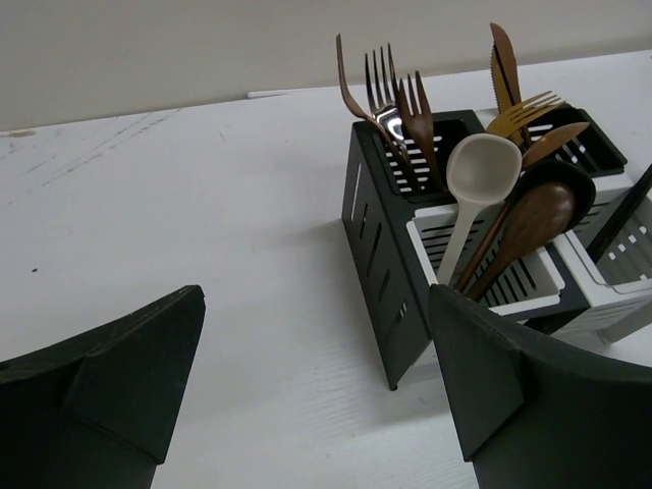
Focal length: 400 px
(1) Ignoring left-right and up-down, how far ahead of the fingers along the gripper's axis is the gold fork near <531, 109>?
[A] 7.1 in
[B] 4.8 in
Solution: A
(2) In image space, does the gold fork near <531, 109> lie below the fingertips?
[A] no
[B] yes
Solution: A
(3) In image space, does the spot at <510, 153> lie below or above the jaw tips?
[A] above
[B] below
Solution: A
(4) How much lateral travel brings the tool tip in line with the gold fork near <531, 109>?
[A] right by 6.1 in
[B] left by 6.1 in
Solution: A
